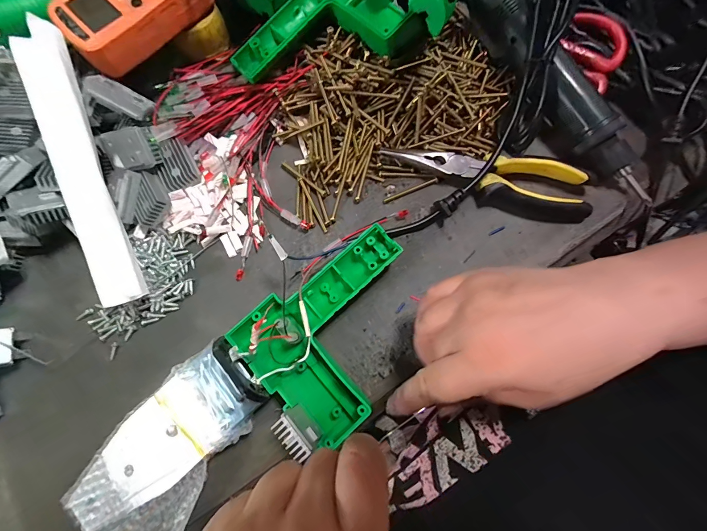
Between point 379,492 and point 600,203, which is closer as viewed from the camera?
point 379,492

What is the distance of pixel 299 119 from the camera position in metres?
0.323

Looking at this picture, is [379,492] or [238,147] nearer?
[379,492]

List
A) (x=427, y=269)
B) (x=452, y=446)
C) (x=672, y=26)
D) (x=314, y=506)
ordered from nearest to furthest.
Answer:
1. (x=314, y=506)
2. (x=452, y=446)
3. (x=427, y=269)
4. (x=672, y=26)

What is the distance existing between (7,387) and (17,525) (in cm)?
10.3

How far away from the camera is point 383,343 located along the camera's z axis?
0.276 meters

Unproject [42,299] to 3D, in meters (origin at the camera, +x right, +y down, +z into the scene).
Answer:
(-0.277, 0.030, 0.289)

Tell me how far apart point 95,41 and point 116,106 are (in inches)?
1.96

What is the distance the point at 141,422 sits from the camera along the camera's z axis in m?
0.240

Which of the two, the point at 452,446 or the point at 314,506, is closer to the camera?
the point at 314,506

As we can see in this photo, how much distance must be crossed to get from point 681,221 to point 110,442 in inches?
26.39

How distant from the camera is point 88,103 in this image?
10.98 inches

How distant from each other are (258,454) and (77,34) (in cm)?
36.9

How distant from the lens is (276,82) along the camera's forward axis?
311mm

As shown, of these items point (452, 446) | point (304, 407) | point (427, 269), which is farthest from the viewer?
point (427, 269)

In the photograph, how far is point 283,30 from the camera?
307 mm

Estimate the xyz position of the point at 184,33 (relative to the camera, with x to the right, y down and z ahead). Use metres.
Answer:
(-0.163, -0.224, 0.315)

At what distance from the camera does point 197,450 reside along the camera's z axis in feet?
0.761

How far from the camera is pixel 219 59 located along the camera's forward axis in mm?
341

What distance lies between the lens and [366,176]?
30.6cm

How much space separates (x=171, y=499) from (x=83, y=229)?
21.4cm

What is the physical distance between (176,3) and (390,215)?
263 millimetres

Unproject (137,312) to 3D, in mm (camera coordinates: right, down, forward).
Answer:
(-184, 40, 277)
